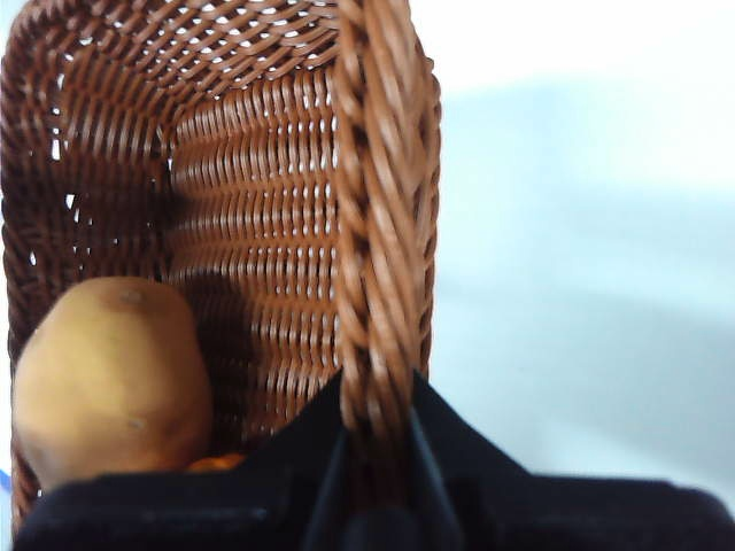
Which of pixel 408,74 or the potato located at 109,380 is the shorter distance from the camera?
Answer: pixel 408,74
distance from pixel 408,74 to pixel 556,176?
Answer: about 0.202 meters
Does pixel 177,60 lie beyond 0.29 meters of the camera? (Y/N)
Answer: N
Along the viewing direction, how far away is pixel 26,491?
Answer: about 0.195 meters
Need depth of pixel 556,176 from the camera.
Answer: about 0.282 meters
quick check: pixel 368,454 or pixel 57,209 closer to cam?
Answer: pixel 368,454
